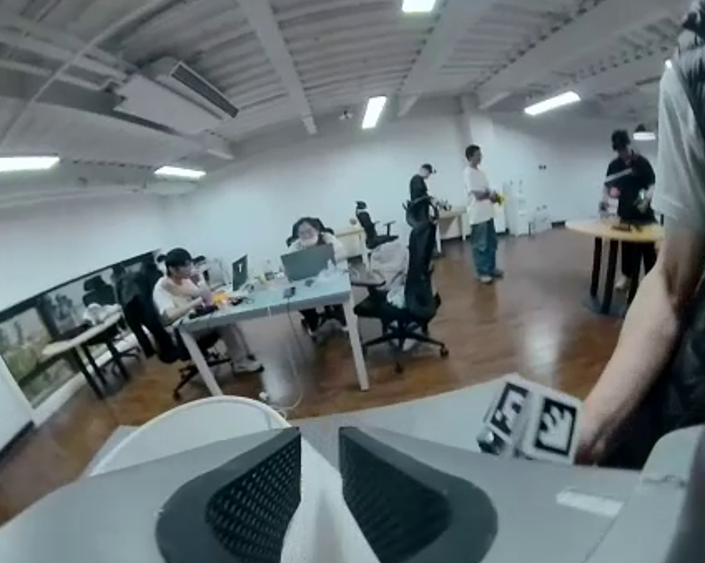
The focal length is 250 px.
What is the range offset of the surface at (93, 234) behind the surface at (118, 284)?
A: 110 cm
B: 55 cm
A
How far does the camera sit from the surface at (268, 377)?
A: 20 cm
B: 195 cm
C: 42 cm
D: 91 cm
B
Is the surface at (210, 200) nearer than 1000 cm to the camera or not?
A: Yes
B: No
A
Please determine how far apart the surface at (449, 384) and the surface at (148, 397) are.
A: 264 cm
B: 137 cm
A
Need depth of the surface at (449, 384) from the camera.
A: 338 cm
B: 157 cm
B
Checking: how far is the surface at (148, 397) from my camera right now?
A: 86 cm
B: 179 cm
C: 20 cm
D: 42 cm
B
